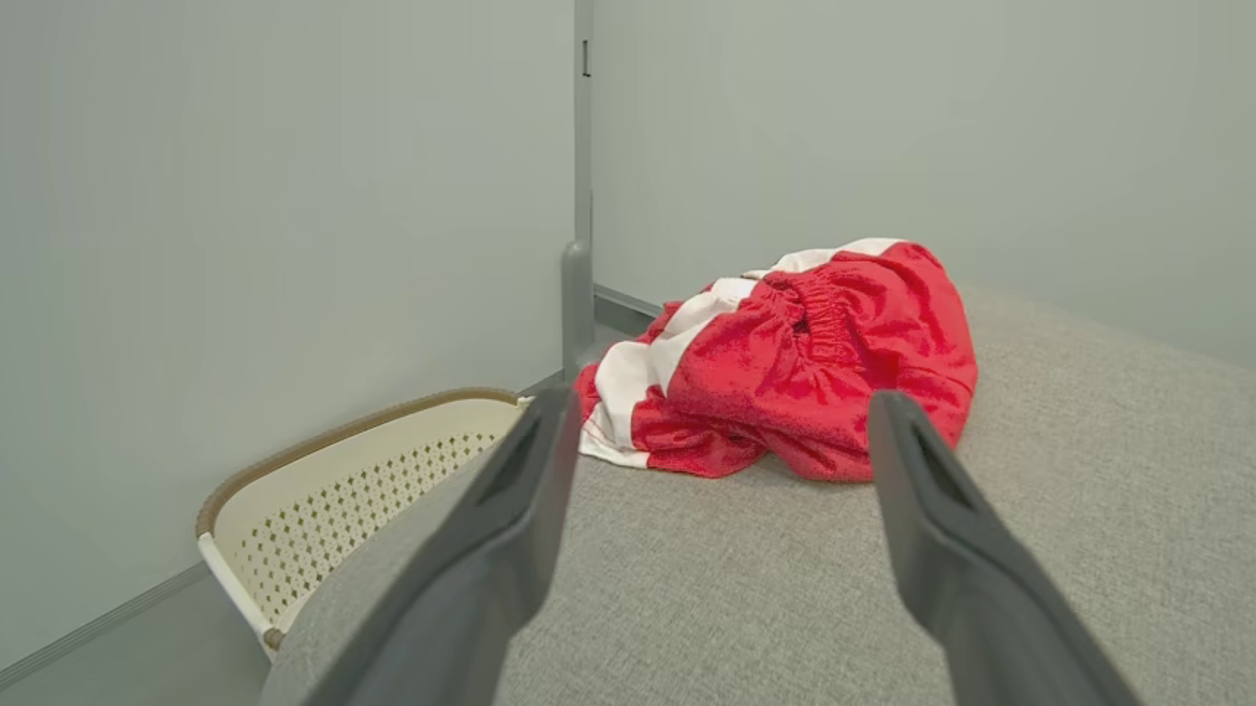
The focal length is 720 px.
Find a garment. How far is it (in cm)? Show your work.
Location: (749, 376)
Endpoints: (752, 272), (789, 464)
Apparent span = sqrt((789 - 752)**2 + (464 - 272)**2) = 196 px
Real span ~ 8.9 cm
Depth = focal length * real span / apparent span = 720 * 8.9 / 196 = 32.7 cm
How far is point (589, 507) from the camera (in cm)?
30.3
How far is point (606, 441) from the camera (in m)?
0.334
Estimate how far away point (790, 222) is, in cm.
92.0
